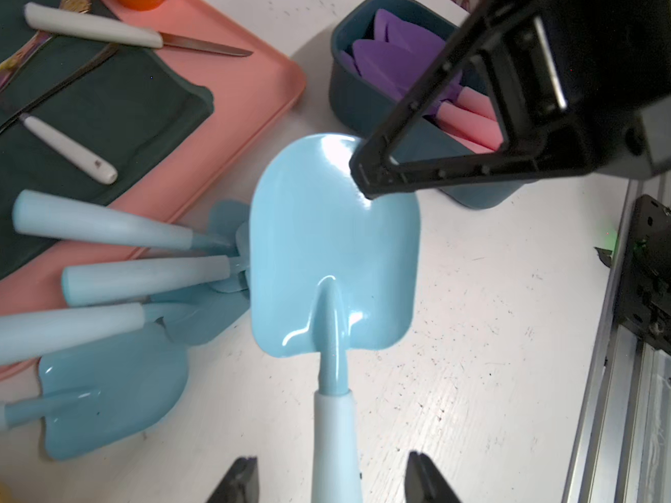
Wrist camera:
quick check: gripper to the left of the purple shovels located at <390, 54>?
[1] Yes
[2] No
1
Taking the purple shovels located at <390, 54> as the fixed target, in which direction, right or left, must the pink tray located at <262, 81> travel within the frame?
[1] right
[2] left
1
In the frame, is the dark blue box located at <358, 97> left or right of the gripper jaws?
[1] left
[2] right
2
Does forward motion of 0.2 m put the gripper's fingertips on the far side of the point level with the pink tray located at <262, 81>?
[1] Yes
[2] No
2
